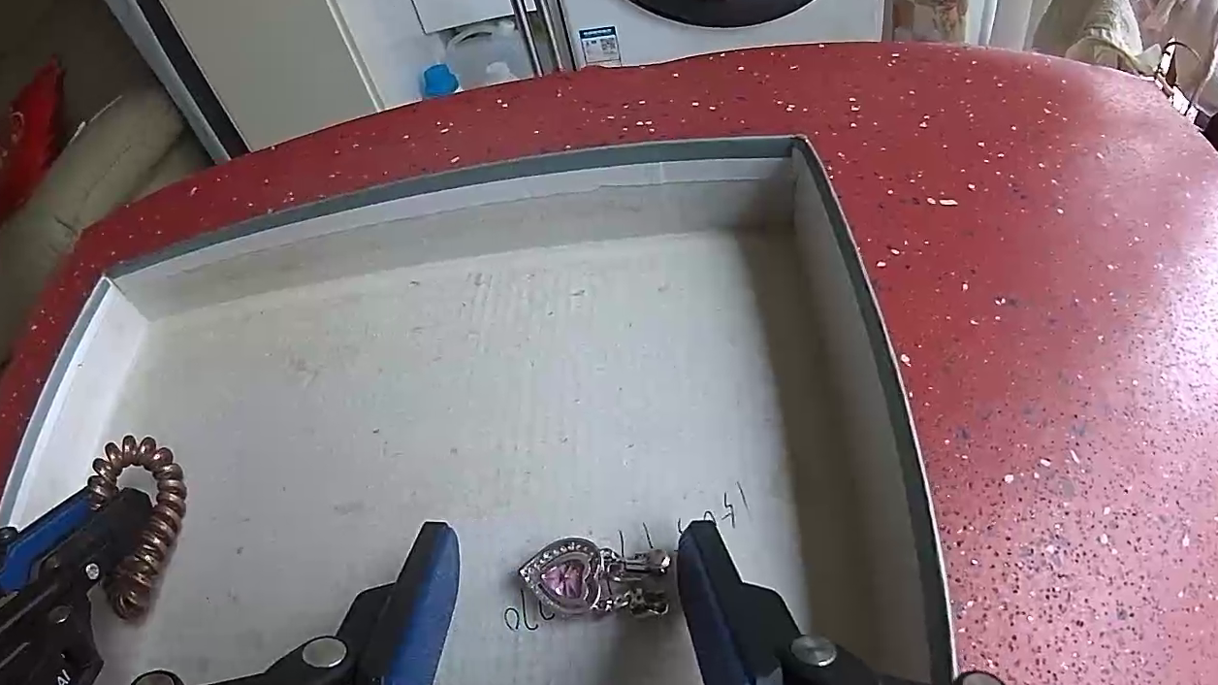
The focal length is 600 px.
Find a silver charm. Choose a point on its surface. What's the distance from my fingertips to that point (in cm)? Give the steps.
Where the fingertips would meet: at (569, 554), depth ≈ 12.9 cm
Silver charm: at (583, 577), depth ≈ 13.0 cm
Forward = object depth - fingertip depth = 13.0 - 12.9 = 0.1 cm
Right of the fingertips ≈ 0.3 cm
Down from the fingertips ≈ 0.6 cm
Total distance = √(forward² + right² + down²) = √(0.1² + 0.3² + 0.6²) = 0.7 cm
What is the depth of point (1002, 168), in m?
0.180
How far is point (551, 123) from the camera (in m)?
0.248
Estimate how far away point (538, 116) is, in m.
0.253
